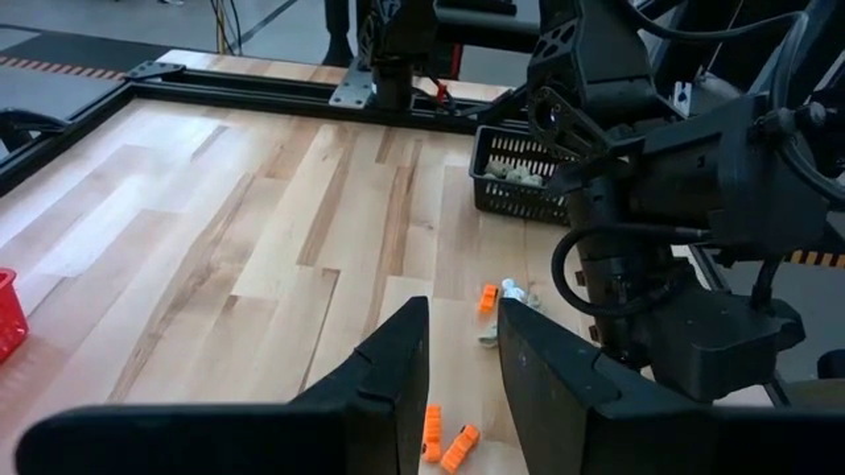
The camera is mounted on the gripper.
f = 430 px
**What translation, sideways and vertical only, points the jaws at the red basket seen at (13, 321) in cm? Use signs: + is right and down.**
(-30.7, 10.2)

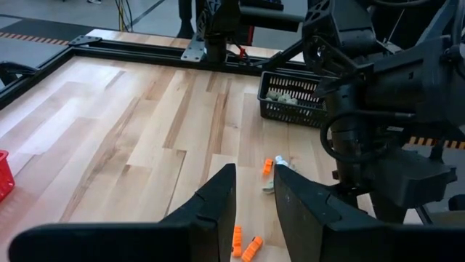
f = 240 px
**What translation, sideways and vertical only, points the jaws at the red basket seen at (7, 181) in cm? Count right and down as positive.**
(-30.9, 10.9)

